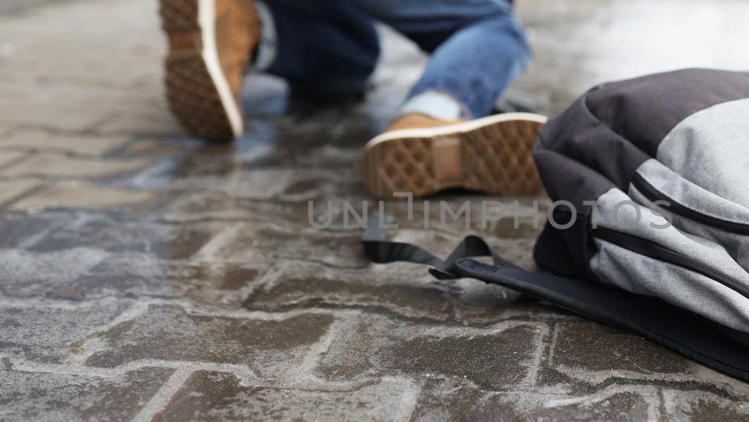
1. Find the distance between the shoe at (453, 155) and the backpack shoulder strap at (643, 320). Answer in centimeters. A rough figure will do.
My estimate is 37 cm.
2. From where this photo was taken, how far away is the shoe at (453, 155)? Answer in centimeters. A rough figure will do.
It's roughly 120 cm from the lens.
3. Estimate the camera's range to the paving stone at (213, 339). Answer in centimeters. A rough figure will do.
Looks like 89 cm.
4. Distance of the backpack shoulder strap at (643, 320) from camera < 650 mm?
No
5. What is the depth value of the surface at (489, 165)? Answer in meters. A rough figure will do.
The camera is 1.22 m from the surface at (489, 165).
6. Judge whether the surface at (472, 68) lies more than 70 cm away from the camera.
Yes
